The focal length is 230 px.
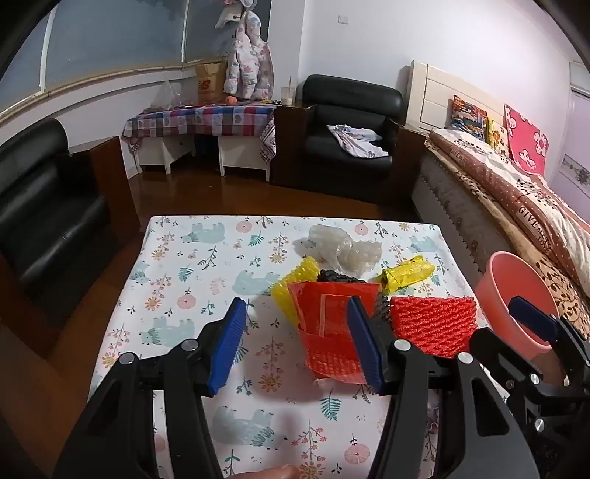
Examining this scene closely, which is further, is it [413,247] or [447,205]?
[447,205]

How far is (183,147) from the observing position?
1679 mm

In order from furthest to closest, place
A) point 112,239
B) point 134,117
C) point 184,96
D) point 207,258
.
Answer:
point 184,96, point 134,117, point 112,239, point 207,258

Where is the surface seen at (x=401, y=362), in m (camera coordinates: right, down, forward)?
(0.038, 0.043, 0.067)

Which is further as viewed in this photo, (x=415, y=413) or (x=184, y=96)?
(x=184, y=96)

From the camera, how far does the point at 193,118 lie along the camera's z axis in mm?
1252

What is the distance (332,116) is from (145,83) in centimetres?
164.3

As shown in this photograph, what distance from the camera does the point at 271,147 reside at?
1.290m

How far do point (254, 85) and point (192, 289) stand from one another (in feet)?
5.639

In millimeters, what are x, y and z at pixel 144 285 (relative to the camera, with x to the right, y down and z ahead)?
(-193, 54, 239)

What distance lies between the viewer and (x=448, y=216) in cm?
85.2

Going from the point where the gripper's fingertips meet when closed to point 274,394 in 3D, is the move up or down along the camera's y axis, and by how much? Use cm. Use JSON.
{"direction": "down", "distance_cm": 10.2}

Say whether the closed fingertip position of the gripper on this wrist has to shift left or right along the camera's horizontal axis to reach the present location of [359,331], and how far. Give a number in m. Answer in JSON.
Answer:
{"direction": "right", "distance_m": 0.029}

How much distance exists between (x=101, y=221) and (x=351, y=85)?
6.030 feet

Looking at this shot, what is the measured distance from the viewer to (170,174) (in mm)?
1610

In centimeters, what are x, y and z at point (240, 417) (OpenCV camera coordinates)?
(-4.9, 15.2, 15.0)

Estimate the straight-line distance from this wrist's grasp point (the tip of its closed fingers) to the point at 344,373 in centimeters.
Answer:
6.3

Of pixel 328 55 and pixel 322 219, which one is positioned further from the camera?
pixel 328 55

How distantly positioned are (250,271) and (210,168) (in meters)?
1.668

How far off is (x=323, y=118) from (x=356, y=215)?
2.587 feet

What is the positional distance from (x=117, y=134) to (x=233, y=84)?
102.0 centimetres

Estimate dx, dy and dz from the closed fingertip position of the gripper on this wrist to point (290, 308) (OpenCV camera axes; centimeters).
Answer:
(-0.6, 3.0, 8.9)

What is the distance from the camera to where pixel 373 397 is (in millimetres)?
171

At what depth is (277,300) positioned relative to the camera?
0.761 feet

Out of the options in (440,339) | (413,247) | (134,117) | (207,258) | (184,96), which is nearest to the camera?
(440,339)

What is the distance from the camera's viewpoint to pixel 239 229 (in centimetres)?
33.4

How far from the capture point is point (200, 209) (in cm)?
124.3
